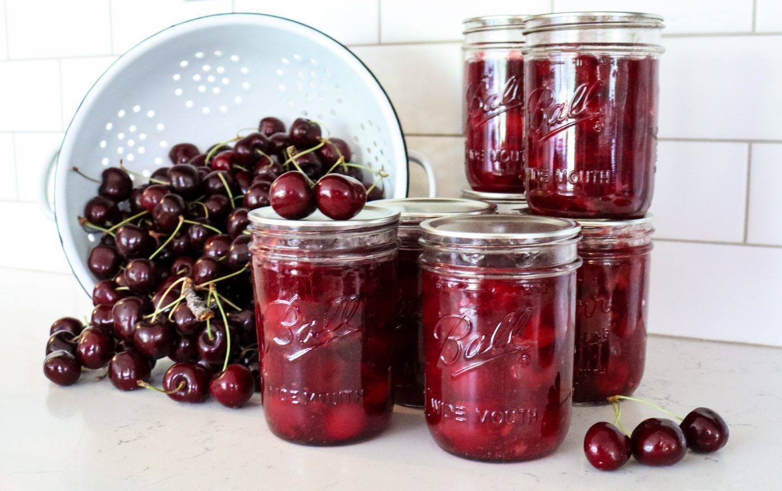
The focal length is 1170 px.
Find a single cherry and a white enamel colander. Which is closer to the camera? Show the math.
Single cherry: pixel (658, 442), depth ≈ 60.5 cm
White enamel colander: pixel (220, 104), depth ≈ 89.9 cm
Compare the depths: 60.5 < 89.9
Closer: single cherry
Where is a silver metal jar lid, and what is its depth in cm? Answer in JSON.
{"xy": [499, 229], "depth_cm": 60.9}
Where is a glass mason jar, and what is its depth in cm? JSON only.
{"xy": [498, 334], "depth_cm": 59.4}
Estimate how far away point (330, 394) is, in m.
0.622
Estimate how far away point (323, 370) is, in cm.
62.0
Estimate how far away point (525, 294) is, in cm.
59.5
